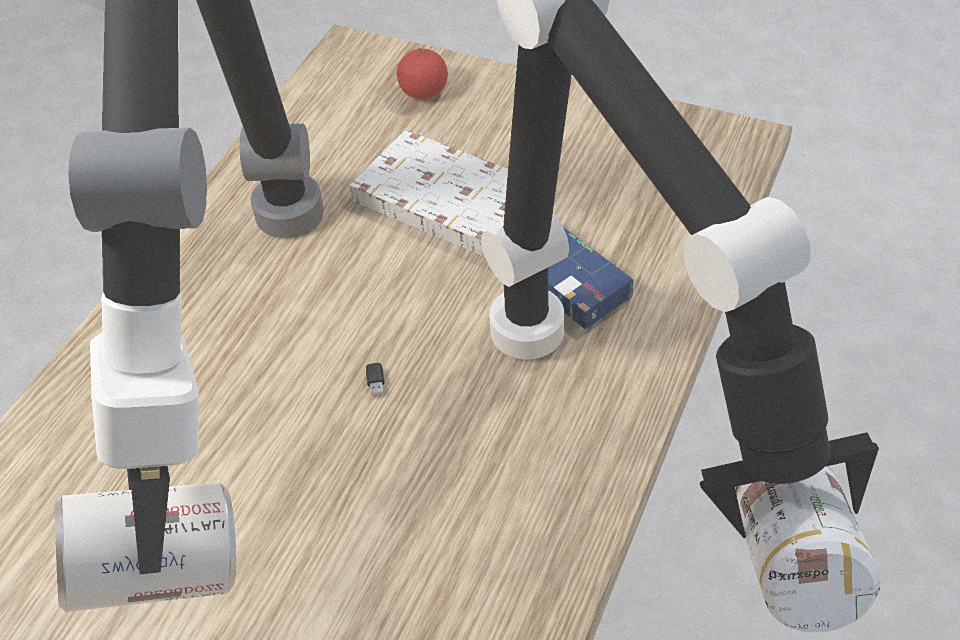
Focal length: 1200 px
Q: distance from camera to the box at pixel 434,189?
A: Approx. 130.2 cm
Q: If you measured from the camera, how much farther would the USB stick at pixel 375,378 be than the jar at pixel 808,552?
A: Approx. 33.7 cm
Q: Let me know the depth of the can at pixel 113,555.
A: Approx. 74.7 cm
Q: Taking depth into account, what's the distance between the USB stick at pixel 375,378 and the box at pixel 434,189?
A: Approx. 25.5 cm
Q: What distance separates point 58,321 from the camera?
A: Approx. 248.6 cm
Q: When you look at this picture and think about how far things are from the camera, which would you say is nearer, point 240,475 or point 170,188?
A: Point 170,188
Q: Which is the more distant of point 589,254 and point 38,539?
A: Point 589,254
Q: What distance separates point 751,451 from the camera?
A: Approx. 83.1 cm
